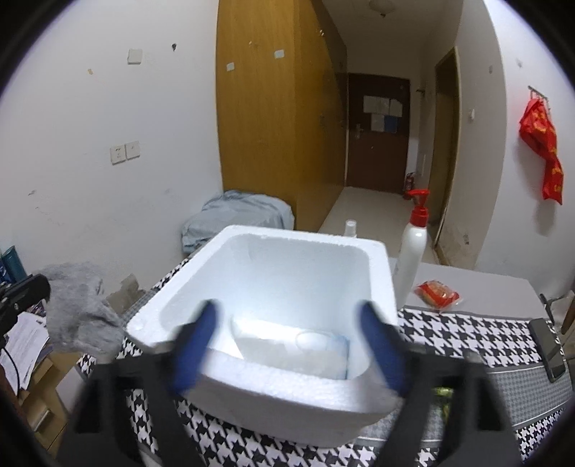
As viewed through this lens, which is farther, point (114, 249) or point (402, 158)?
point (402, 158)

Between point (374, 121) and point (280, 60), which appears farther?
point (374, 121)

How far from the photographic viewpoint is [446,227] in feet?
5.392

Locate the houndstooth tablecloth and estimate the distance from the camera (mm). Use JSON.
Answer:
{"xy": [467, 334], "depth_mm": 258}

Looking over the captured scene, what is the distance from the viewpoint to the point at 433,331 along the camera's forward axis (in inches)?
11.07

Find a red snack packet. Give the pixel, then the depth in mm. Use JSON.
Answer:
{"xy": [436, 293], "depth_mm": 329}

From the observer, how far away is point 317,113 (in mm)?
1576

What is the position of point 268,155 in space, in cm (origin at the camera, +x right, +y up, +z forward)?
(-12.9, 58.4, 135.1)

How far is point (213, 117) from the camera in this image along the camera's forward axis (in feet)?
4.254

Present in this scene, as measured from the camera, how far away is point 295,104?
1131mm

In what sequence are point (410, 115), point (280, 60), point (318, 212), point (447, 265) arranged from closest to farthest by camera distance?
point (280, 60) → point (447, 265) → point (318, 212) → point (410, 115)

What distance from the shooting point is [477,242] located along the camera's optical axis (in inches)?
40.77

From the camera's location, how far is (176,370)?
0.063 m

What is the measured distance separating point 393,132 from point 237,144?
2.854 m

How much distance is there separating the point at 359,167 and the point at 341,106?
3.911 feet

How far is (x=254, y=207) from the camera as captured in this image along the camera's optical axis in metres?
1.378

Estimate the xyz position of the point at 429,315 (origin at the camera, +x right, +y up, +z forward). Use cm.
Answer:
(24.7, -12.4, 31.1)

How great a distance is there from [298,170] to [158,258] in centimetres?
103.9

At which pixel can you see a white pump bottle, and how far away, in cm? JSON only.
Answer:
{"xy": [413, 251], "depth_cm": 28.3}

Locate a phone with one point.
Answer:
(548, 345)

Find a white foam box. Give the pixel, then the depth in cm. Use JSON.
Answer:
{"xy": [306, 235], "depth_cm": 23.2}

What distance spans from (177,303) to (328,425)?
14.1 centimetres
